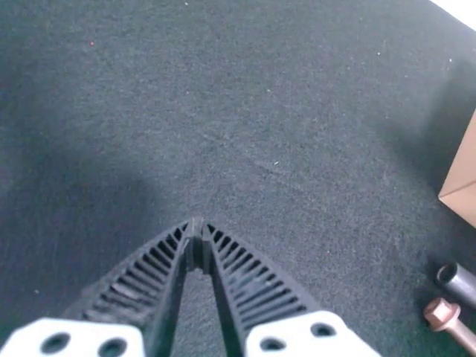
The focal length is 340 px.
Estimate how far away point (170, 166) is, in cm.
18.9
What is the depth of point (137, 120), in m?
0.195
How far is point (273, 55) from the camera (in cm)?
24.9
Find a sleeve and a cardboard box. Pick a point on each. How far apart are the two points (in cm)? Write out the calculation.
Sleeve: pixel (455, 281), depth ≈ 19.0 cm
Cardboard box: pixel (461, 187), depth ≈ 21.7 cm
Gap in the image plane ≈ 5.6 cm
Depth gap = 21.7 - 19.0 = 2.7 cm
Total distance = √(gap in the image plane² + depth gap²) = √(5.6² + 2.7²) = 6.2 cm
